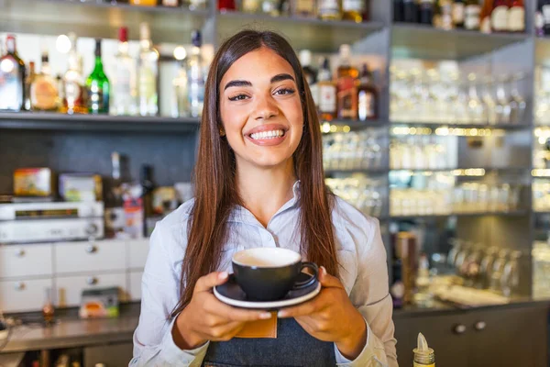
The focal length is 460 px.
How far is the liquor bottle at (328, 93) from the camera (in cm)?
202.7
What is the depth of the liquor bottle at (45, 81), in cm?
174.9
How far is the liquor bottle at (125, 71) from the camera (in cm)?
187.0
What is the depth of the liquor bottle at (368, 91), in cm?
206.8
